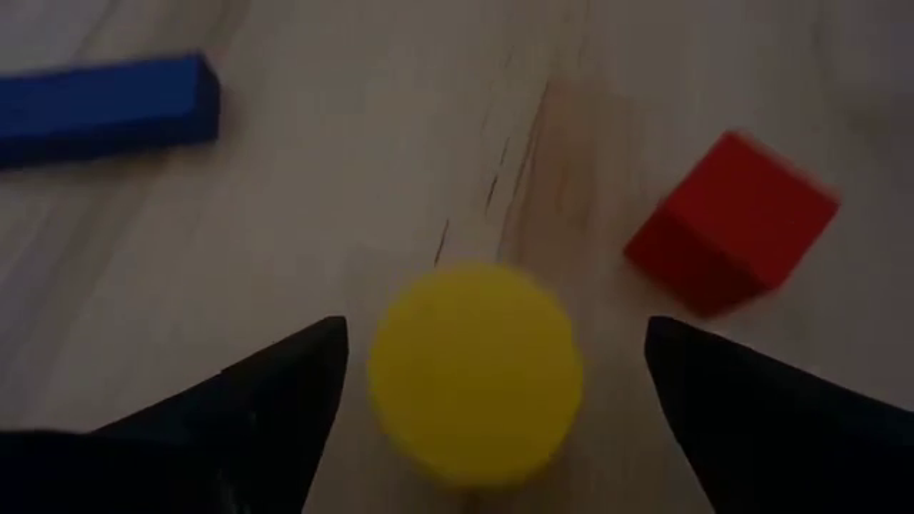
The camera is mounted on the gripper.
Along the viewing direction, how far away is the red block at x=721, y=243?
around 100 millimeters

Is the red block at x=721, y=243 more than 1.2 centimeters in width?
yes

